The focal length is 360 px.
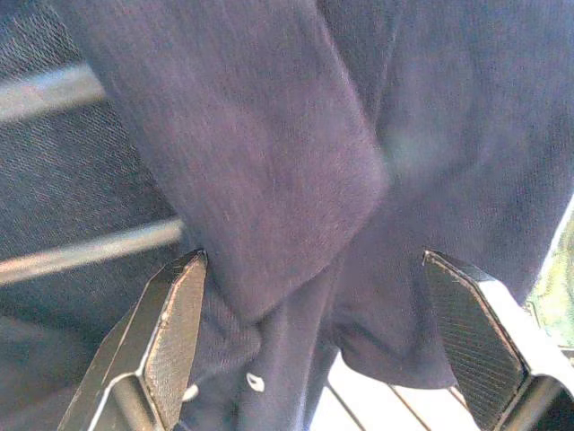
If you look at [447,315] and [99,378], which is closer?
[99,378]

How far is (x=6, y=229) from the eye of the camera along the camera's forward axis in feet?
0.351

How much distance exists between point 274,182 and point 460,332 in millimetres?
60

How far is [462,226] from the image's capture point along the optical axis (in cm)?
12.6

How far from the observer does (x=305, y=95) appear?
0.302 ft

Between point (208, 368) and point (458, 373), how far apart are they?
7.7 centimetres

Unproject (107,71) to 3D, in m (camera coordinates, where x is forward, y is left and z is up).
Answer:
(0.084, 0.042, 0.032)

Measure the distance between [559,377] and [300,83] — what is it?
0.261 feet

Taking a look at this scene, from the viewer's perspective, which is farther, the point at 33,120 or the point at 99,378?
the point at 33,120

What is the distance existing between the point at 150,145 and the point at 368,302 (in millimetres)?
106

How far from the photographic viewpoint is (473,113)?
4.37 inches

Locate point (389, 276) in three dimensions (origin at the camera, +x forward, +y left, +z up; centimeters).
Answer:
(13.9, -4.0, -2.6)

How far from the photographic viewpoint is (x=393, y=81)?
4.00 inches

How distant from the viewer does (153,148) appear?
9.0cm

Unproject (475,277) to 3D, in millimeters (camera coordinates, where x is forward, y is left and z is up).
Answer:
(83, -44, -16)

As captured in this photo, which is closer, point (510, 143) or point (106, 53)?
point (106, 53)

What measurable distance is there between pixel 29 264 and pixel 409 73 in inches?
5.06

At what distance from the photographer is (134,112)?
0.089 m

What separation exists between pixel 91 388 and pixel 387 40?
3.96 inches

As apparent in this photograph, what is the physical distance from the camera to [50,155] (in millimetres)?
101

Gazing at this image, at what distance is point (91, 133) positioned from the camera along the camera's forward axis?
0.320ft
